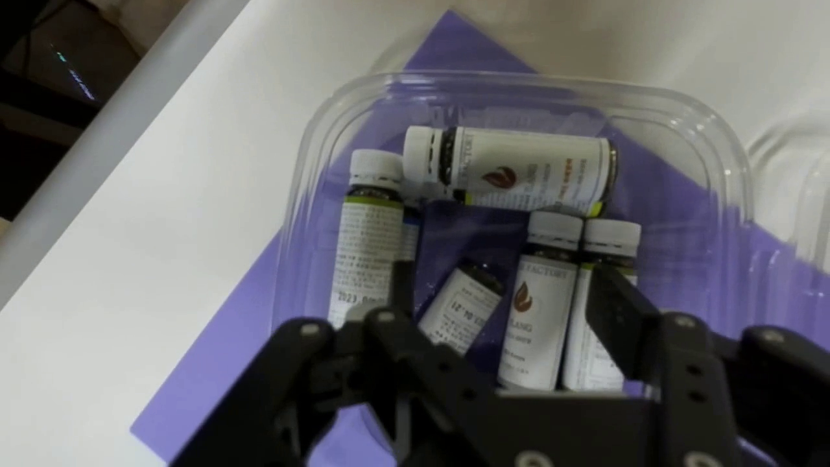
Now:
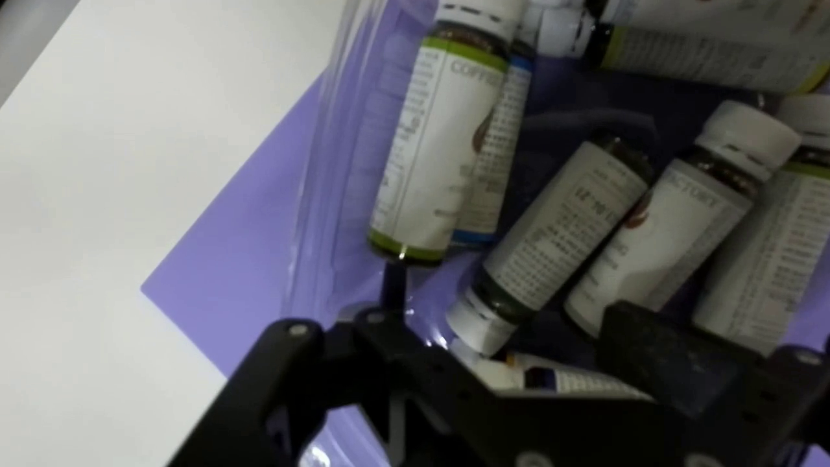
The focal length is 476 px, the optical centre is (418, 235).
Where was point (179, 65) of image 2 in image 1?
[157, 246]
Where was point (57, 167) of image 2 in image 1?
[56, 336]
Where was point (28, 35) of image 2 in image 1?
[35, 236]
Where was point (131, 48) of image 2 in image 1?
[119, 237]
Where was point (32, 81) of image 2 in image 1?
[37, 270]
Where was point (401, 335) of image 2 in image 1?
on the gripper
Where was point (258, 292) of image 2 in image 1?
hidden
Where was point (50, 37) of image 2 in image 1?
[53, 236]
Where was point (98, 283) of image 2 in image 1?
[89, 431]
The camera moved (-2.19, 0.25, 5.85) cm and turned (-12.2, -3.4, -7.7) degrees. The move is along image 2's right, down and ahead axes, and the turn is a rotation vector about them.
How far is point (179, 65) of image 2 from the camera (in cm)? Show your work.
Same point in image 1: (157, 246)
Lens distortion: small
With the camera's turn undone = (157, 246) rotated by (12.2, 3.4, 7.7) degrees = (194, 112)
Parallax in y = 112 - 65 = 47 px
Pixels from centre = 112 - 235 = -123 px
Depth = (focal length · move down - pixels from centre · move ahead) / parallax = (476 · 0.25 - (-123) · 5.85) / 47 = (119 - (-719.55)) / 47 = 838.55 / 47 = 17.8 cm
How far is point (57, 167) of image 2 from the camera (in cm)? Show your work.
Same point in image 1: (56, 336)
Lens distortion: small
With the camera's turn undone = (56, 336) rotated by (12.2, 3.4, 7.7) degrees = (99, 187)
Parallax in x = 99 - 57 = 42 px
Pixels from centre = 99 - 418 = -319 px
Depth = (focal length · move right - pixels from centre · move ahead) / parallax = (476 · (-2.19) - (-319) · 5.85) / 42 = (-1042.44 - (-1866.15)) / 42 = 823.71 / 42 = 19.6 cm
